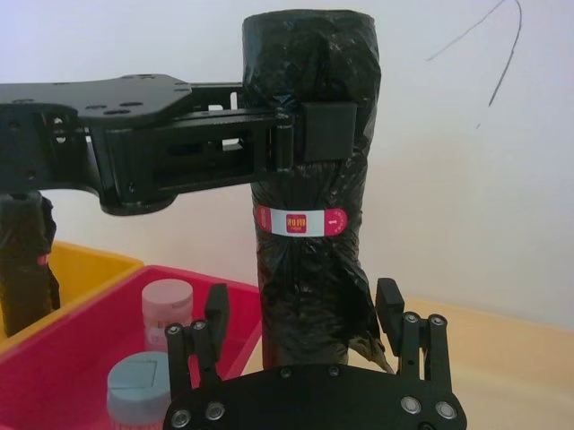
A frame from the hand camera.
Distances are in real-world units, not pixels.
Estimate the distance that separates the spot at (131, 280) and the spot at (136, 12).
My estimate is 33.3 cm.
Looking from the camera, how much further away is the spot at (377, 203) than the spot at (395, 15)?
I'd say 7.0 cm.
The spot at (550, 303) closer than 100 cm to the lens? Yes or no?
Yes.
How far back from the lens is the spot at (526, 140)?
Roughly 37.6 cm.
Quick one: the spot at (131, 280) nearer the lens than the spot at (425, 399)? Yes or no?
No.
What depth would a depth sensor at the camera report for the spot at (136, 12)?
It's about 44.0 cm away.
Let me check the distance from the spot at (377, 203) to the spot at (526, 140).
Around 17.3 cm, point to point.
distance the spot at (550, 303) and the spot at (425, 399)
The distance is about 42.1 cm.
